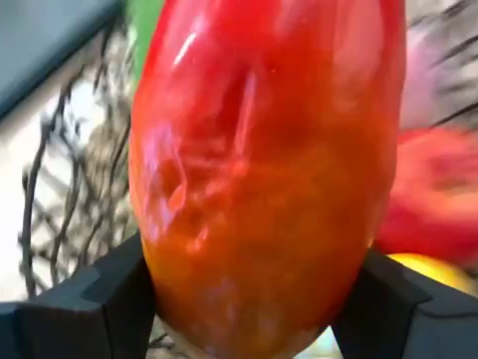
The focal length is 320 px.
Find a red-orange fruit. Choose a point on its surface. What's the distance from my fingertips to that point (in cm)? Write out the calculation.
Where the fingertips would meet: pixel (237, 239), depth ≈ 11.0 cm
Red-orange fruit: pixel (265, 171), depth ≈ 5.9 cm
Ahead = object depth − fingertip depth = 5.9 − 11.0 = -5.1 cm
Right of the fingertips ≈ 0.0 cm
Down from the fingertips ≈ -2.1 cm
Distance = √(ahead² + right² + down²) = √((-5.1)² + 0.0² + (-2.1)²) = 5.5 cm
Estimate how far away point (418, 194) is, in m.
0.17
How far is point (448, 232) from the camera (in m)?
0.16
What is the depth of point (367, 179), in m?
0.06
